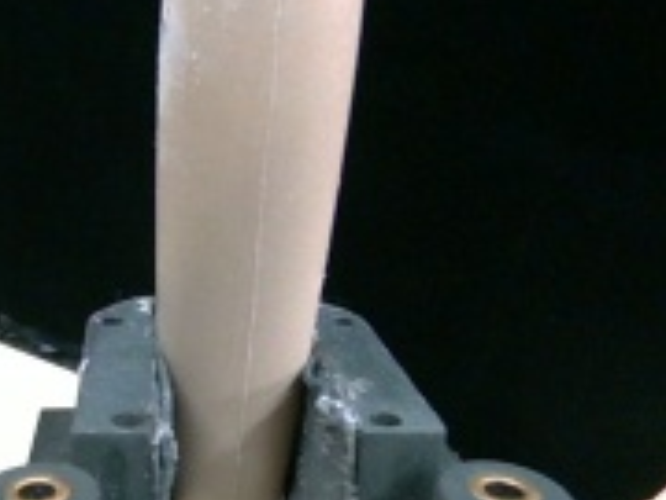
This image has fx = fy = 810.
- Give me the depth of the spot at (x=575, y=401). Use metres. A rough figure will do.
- Somewhere near 1.21 metres.
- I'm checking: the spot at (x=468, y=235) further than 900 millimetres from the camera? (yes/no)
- yes
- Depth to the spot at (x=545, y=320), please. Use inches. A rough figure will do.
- Around 46 inches.
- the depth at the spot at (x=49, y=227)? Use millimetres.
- It's 1345 millimetres away.
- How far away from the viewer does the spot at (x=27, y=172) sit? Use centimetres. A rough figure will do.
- Its depth is about 131 centimetres.
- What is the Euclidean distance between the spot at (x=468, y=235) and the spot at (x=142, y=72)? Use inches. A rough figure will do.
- roughly 21 inches
